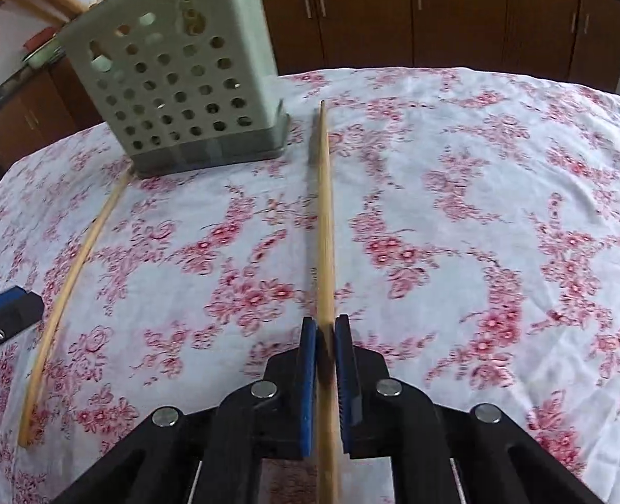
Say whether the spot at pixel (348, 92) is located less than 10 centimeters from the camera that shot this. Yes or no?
no
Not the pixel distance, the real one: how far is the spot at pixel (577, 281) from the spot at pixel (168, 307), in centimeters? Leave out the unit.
20.1
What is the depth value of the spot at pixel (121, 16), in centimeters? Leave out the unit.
11.6
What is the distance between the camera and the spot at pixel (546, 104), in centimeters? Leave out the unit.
20.8
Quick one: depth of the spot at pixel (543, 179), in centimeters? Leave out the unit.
15.6
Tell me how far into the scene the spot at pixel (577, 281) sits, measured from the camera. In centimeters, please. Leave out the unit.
11.3
